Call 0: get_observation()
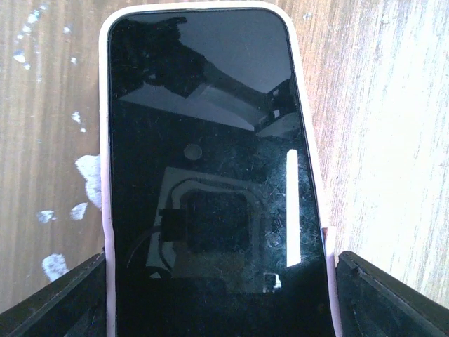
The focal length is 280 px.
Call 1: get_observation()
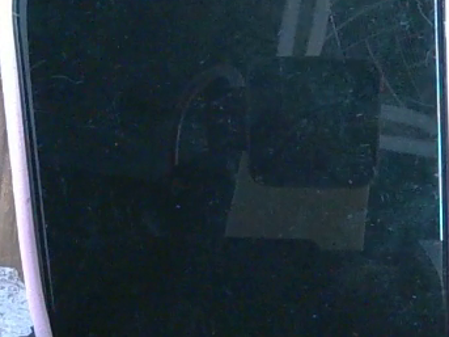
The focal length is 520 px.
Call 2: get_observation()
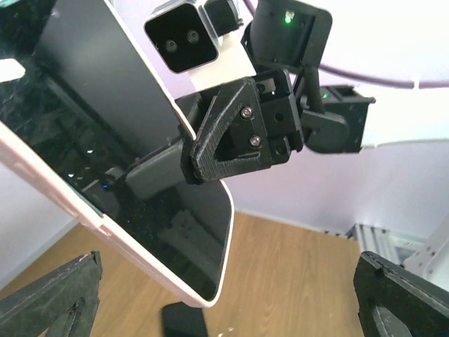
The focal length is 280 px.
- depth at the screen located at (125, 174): 0.10 metres
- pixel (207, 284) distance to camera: 0.14 metres
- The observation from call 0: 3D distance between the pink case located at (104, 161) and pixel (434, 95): 0.14 metres
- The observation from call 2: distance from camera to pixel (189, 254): 0.13 metres
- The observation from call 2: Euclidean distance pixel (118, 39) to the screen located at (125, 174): 0.05 metres
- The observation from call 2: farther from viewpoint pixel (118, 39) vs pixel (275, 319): Pixel (275, 319)
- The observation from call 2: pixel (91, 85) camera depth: 0.09 metres
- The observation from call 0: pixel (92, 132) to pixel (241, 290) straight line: 0.10 metres
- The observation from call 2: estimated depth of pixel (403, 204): 0.71 metres
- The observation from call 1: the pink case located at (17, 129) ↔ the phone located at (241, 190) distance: 0.04 metres
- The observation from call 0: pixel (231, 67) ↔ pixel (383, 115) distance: 0.07 metres
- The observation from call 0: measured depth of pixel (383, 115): 0.12 metres
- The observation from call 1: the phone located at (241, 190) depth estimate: 0.09 metres
